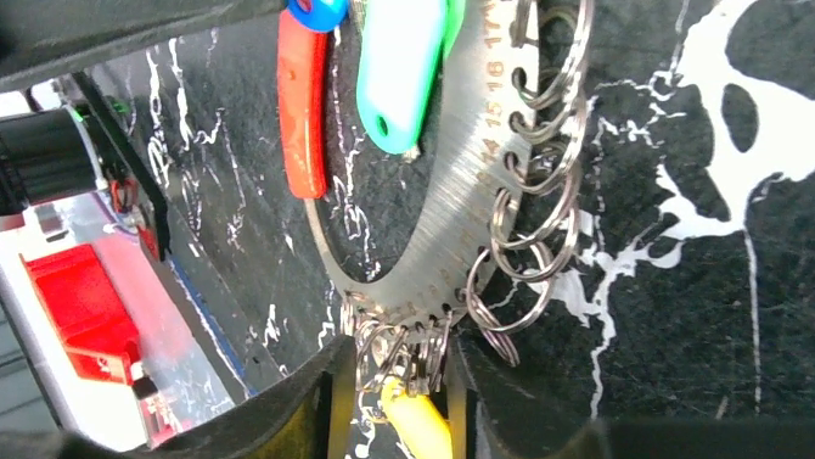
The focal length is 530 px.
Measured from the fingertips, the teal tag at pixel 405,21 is 8.2 centimeters away.
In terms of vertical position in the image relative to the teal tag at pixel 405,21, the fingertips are further down.
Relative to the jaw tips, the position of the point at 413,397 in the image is lower.
